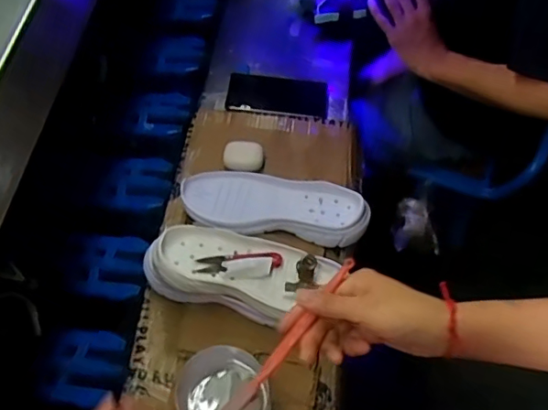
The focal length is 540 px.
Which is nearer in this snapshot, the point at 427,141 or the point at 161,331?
the point at 161,331

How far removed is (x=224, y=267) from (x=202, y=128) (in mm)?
282

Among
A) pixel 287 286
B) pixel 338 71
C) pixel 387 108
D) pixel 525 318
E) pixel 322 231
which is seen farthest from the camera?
pixel 387 108

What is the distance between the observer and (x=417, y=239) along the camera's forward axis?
3.584 ft

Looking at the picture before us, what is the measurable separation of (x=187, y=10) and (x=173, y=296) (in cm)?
62.5

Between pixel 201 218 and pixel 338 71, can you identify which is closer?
pixel 201 218

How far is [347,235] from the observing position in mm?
694

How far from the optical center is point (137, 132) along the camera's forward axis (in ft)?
2.895

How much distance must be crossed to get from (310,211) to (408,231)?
42.8 centimetres

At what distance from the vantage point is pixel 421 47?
850 millimetres

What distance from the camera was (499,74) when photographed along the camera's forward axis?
72.4 centimetres

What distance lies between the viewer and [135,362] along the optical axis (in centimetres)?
64.4

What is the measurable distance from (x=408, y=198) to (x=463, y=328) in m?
0.688

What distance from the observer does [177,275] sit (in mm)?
613

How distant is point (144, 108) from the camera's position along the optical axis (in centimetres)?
91.1

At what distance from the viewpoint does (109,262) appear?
2.464ft

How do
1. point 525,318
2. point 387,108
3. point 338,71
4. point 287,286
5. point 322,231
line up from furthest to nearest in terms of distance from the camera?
point 387,108 > point 338,71 > point 322,231 > point 287,286 > point 525,318

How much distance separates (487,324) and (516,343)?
2.5 cm

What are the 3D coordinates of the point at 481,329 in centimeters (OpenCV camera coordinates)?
(15.8, 9.5, 41.2)

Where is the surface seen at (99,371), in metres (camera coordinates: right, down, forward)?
(-0.217, 0.207, 0.671)

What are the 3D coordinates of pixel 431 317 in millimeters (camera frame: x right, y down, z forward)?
(122, 87, 419)

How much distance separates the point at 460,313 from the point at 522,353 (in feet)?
0.180

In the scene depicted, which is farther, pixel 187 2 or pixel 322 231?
pixel 187 2
